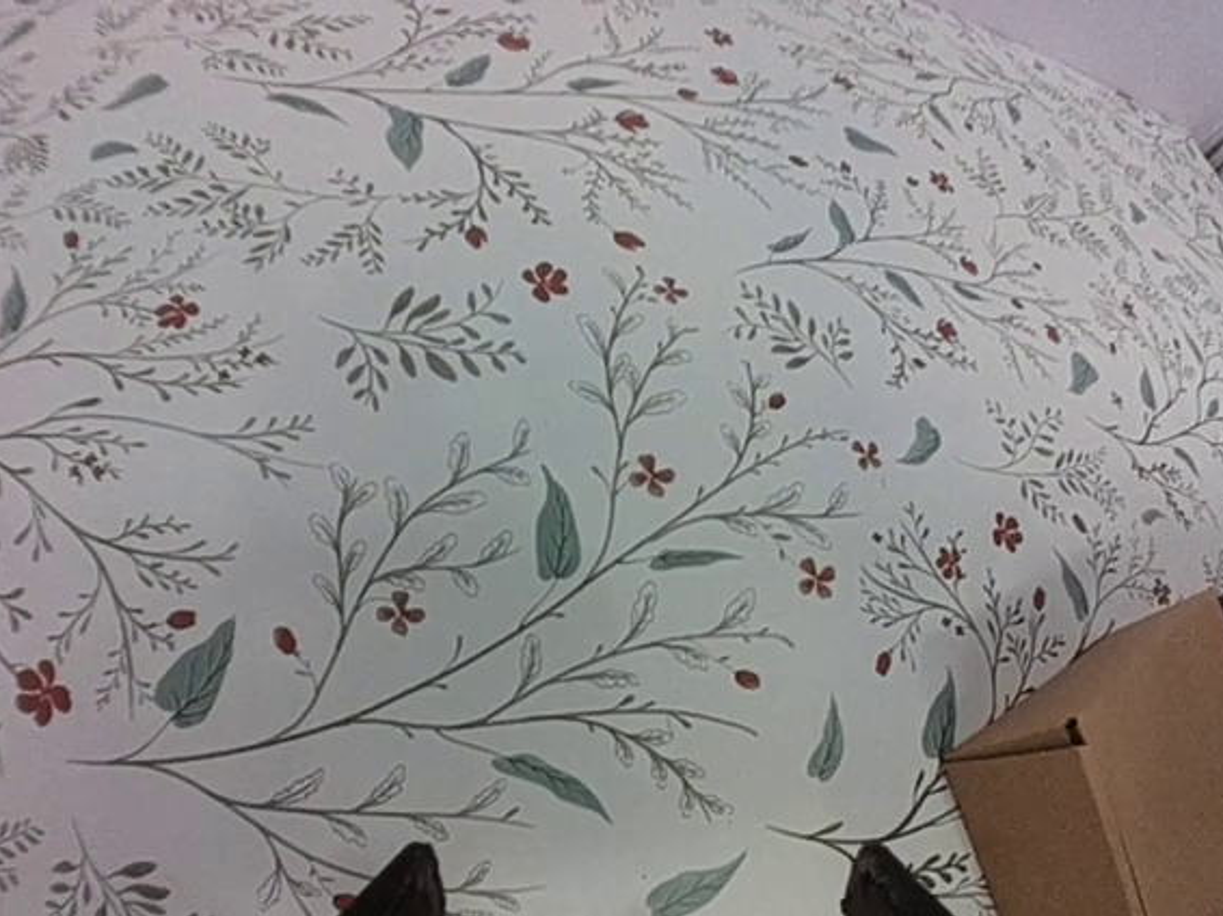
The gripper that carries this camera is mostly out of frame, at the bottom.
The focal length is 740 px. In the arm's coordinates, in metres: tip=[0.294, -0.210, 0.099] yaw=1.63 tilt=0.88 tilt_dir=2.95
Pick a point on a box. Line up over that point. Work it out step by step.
Box: pixel (1157, 876)
Going straight down, the gripper lands at: (539, 847)
Gap right in the image: about 0.165 m
Gap up in the image: about -0.023 m
Image right, in the arm's axes = (cos(yaw), sin(yaw)) = (cos(1.63), sin(1.63)) = (-0.059, 0.998)
Image up, in the arm's axes = (-sin(yaw), cos(yaw)) = (-0.998, -0.059)
Move = gap right * image right + gap up * image up = 0.165 * (-0.059, 0.998) + (-0.023) * (-0.998, -0.059) = (0.013, 0.166) m
Target = tip + move = (0.294, -0.210) + (0.013, 0.166) = (0.307, -0.044) m
Length of the move = sqrt(0.013^2 + 0.166^2) = 0.167 m
Lined up before moving (within 0.02 m)? 0.167 >= 0.02, so no
